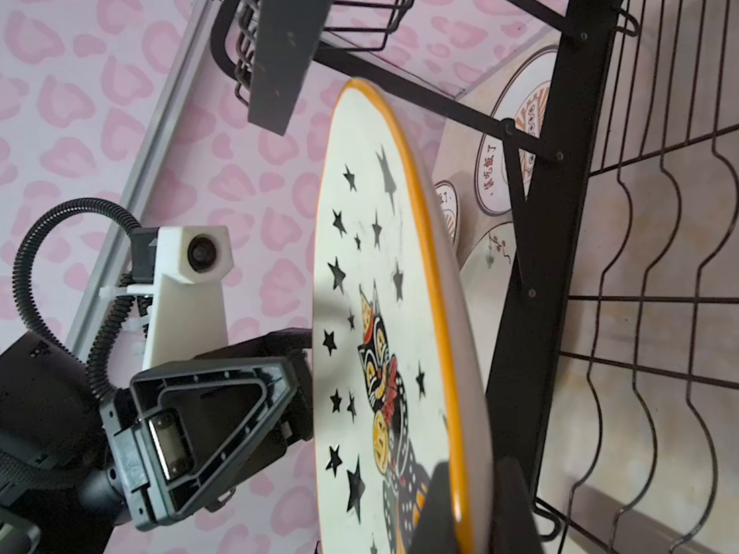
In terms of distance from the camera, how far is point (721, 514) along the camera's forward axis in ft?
0.63

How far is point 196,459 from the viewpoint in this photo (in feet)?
0.78

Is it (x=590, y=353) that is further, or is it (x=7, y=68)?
(x=7, y=68)

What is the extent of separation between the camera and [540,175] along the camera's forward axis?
300mm

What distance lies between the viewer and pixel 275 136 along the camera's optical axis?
0.77m

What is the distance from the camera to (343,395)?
0.21m

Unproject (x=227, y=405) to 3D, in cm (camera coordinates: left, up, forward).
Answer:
(6.5, -5.7, 24.8)

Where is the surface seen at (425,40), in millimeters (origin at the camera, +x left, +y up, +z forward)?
(-86, 340, 661)

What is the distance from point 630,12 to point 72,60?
0.73 m

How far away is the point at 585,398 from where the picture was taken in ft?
0.98

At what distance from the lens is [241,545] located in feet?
2.57

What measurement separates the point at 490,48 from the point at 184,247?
0.53 meters

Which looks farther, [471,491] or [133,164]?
[133,164]

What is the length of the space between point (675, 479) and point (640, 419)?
1.44 inches

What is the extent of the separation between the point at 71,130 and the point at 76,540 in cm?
56.9

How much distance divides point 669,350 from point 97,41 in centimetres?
80.8

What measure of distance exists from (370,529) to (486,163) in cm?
43.4

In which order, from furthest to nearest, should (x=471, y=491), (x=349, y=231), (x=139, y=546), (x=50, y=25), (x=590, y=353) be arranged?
1. (x=139, y=546)
2. (x=50, y=25)
3. (x=590, y=353)
4. (x=349, y=231)
5. (x=471, y=491)

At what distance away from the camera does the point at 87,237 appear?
0.72 m

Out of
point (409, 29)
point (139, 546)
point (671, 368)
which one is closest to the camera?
point (671, 368)

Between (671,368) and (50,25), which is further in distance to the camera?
(50,25)

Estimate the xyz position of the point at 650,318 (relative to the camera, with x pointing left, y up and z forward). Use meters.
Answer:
(-0.176, -0.025, 0.255)

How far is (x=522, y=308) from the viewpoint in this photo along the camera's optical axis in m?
0.30
